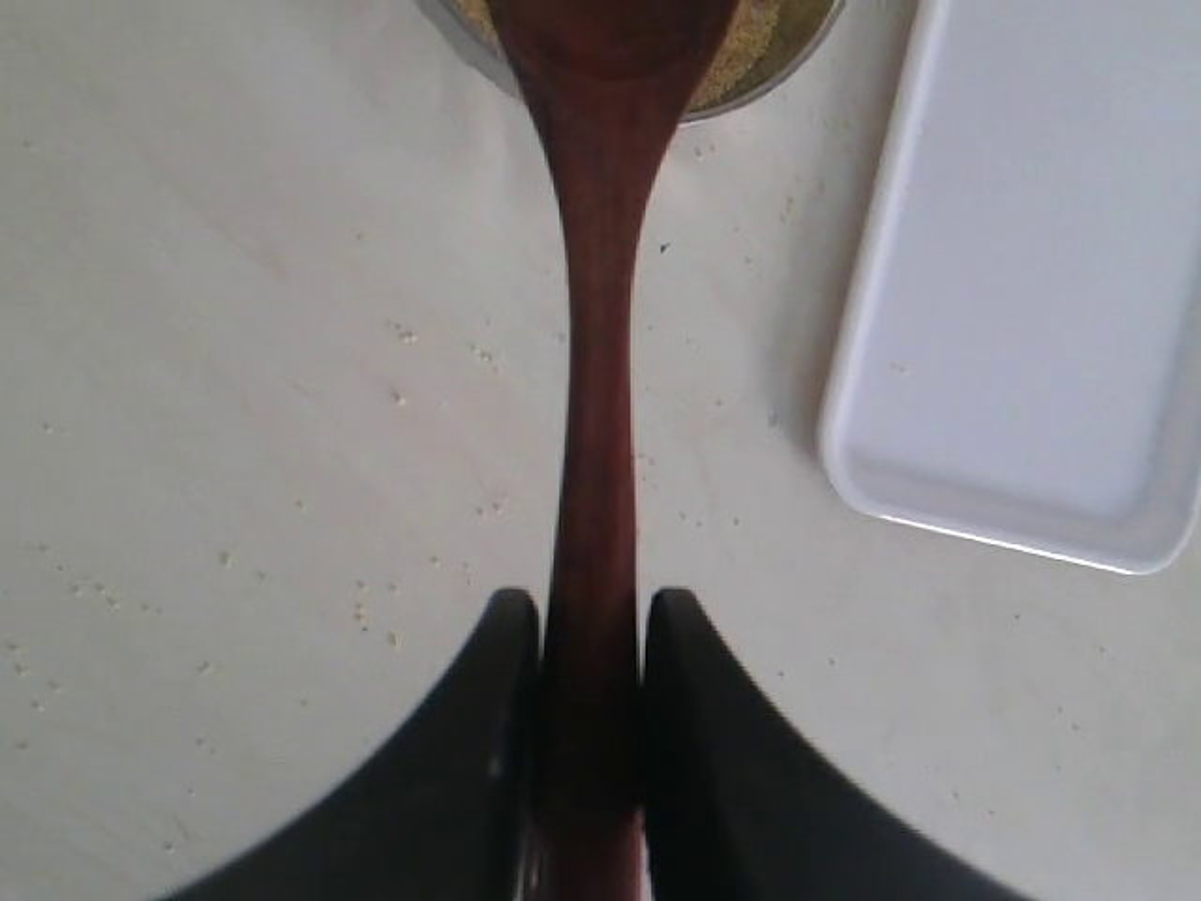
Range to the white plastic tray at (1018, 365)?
14.8 inches.

